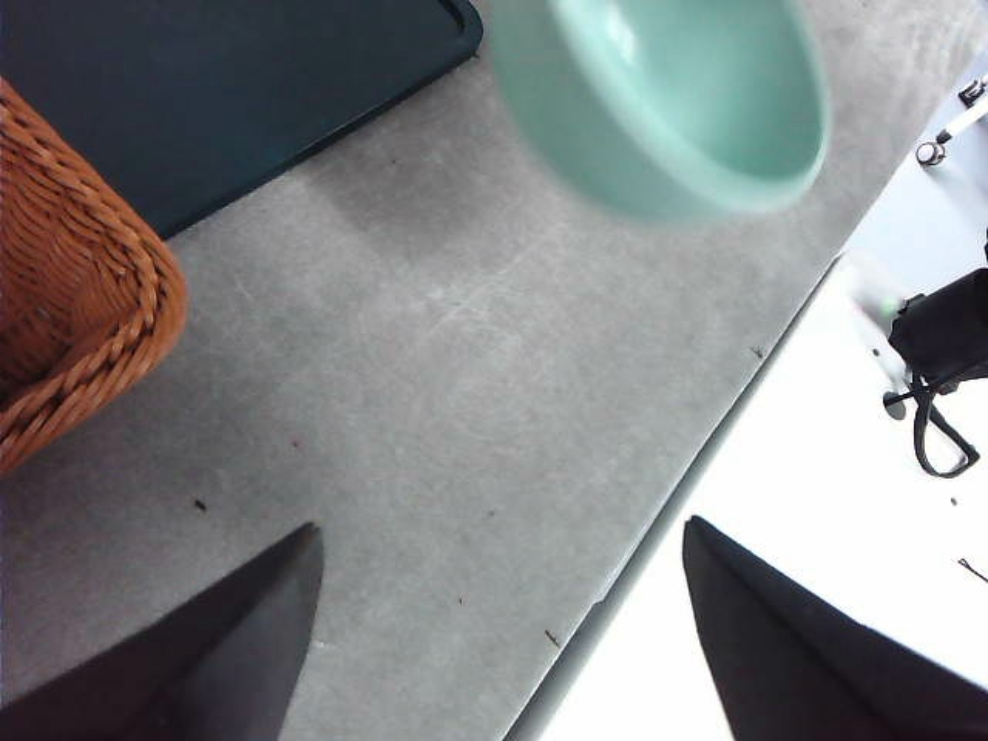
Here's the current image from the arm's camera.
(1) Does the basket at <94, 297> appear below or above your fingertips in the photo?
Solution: above
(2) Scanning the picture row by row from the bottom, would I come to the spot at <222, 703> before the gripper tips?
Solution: yes
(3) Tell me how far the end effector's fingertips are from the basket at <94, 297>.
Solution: 19.9 cm
